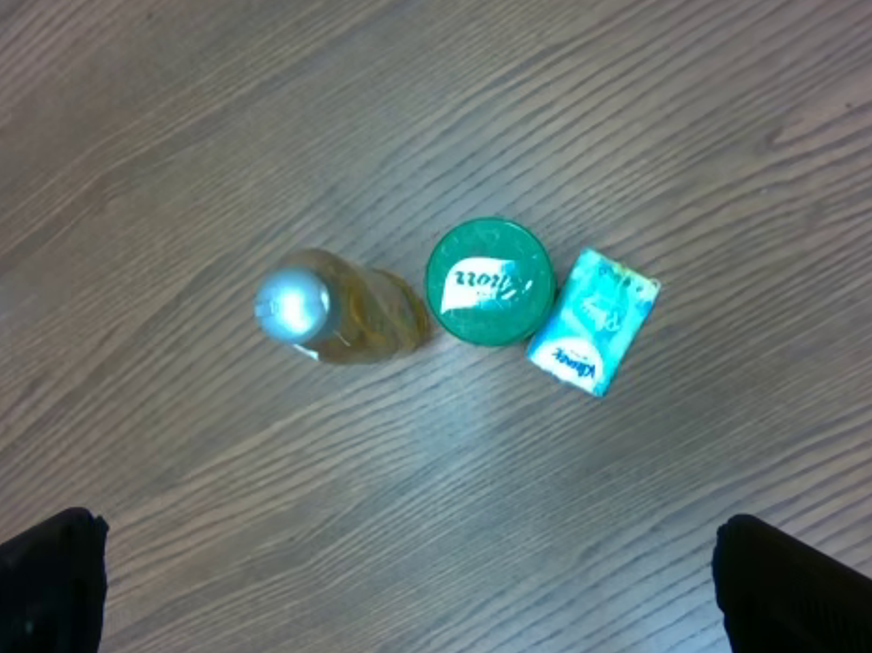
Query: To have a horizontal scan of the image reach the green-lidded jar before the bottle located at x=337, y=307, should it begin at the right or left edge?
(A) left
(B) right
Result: (B) right
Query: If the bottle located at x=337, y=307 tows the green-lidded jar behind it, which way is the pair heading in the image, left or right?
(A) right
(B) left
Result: (B) left
